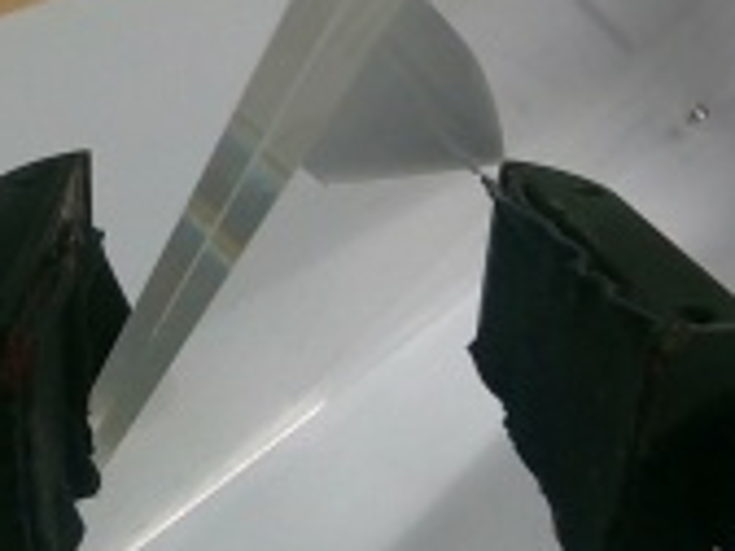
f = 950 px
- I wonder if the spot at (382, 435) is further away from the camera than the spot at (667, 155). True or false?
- False.
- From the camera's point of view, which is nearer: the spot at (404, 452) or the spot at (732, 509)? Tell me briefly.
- Looks like the spot at (732, 509).
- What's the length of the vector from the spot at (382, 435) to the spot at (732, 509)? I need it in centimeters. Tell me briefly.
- Roughly 18.0 cm in a straight line.
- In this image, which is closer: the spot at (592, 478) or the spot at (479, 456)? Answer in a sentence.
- I'd say the spot at (592, 478).
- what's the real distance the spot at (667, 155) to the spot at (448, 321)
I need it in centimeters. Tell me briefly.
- Straight line: 14.1 cm.
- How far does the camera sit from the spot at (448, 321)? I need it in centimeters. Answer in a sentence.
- That's 29.1 cm.
